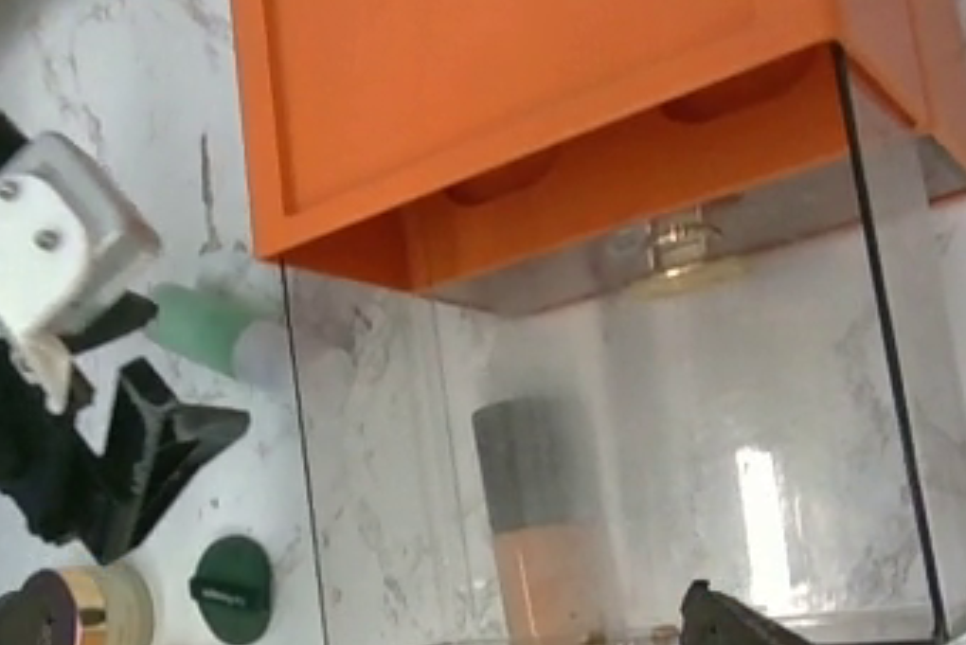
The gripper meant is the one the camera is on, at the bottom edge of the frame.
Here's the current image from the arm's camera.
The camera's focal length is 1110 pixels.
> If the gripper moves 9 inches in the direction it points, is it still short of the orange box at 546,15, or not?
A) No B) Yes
A)
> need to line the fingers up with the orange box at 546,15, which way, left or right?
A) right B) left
A)
